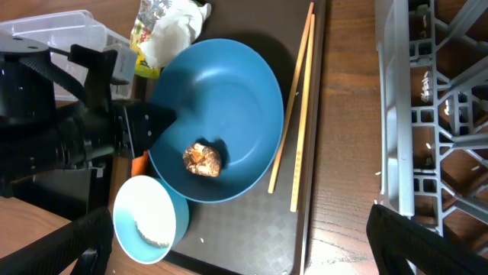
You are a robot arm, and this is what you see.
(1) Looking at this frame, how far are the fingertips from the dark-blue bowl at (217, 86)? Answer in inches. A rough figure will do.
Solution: 11 inches
